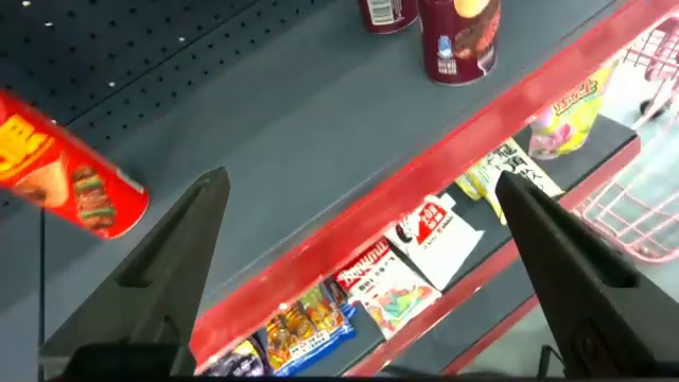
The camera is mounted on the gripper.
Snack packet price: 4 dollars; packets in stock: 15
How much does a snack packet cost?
4 dollars

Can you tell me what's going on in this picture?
A robot gripper's two dark jaws are in front of store-style shelves with red edges, holding cans and colorful snack packets, with a pink wire basket or cart off to the side.

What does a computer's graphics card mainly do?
Renders images for display

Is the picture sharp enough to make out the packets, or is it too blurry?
Sharp enough, slightly soft

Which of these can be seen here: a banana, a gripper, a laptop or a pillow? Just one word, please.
Gripper

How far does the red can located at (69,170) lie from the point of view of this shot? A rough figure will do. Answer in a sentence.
In this image, the depth of the red can located at (69,170) is roughly 11in.

